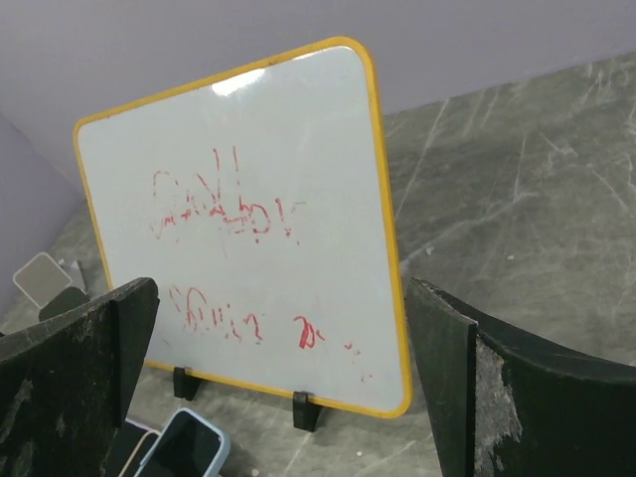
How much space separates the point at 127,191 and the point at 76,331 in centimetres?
36.4

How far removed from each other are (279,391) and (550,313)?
0.775 ft

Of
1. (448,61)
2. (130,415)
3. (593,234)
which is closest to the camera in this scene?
(593,234)

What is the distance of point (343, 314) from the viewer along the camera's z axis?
33.1 centimetres

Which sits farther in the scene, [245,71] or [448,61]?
[448,61]

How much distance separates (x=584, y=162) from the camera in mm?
434

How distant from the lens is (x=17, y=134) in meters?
0.838

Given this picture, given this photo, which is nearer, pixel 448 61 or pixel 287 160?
pixel 287 160

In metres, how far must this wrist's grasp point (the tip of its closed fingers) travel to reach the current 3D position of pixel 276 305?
0.218

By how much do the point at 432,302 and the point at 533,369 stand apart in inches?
1.96

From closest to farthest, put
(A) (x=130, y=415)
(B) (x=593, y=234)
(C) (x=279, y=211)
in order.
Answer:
1. (C) (x=279, y=211)
2. (B) (x=593, y=234)
3. (A) (x=130, y=415)

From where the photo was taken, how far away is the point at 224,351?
1.345 ft

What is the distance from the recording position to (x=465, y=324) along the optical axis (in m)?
0.100

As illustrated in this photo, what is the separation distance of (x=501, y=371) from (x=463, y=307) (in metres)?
0.032

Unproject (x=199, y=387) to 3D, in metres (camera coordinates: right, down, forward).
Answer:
(-0.129, 0.161, 0.461)

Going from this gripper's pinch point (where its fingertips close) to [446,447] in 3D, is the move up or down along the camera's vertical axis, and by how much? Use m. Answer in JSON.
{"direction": "down", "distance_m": 0.036}

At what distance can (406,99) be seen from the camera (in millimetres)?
607

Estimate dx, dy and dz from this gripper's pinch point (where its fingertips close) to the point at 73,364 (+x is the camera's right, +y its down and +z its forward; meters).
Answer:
(-0.042, 0.010, -0.056)

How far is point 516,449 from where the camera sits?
0.254ft

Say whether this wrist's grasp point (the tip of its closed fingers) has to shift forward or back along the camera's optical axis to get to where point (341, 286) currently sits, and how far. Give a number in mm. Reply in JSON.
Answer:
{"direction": "forward", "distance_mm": 176}

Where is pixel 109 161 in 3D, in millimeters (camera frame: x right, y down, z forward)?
(-213, -79, 429)

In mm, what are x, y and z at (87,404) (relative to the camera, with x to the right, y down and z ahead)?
(-55, 40, 100)

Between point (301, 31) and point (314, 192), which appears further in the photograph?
point (301, 31)

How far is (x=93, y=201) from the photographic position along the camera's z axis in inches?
18.11

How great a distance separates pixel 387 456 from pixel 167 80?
1.983 feet

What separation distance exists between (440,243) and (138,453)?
1.194 ft

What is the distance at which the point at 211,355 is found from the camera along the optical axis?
0.420 metres
